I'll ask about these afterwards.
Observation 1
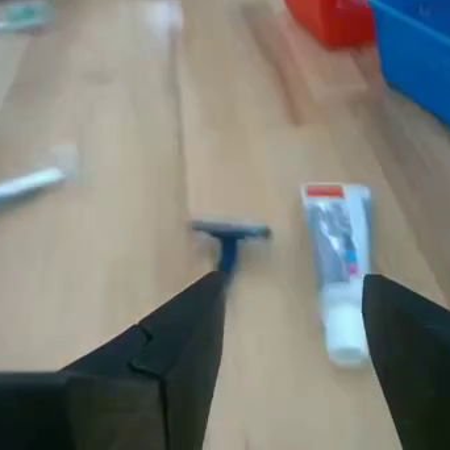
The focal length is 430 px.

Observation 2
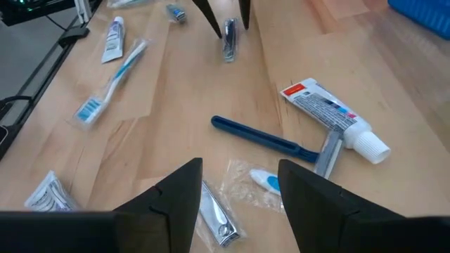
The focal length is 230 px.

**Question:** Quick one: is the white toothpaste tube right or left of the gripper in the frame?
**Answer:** right

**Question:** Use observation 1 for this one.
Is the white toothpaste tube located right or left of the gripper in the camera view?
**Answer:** right

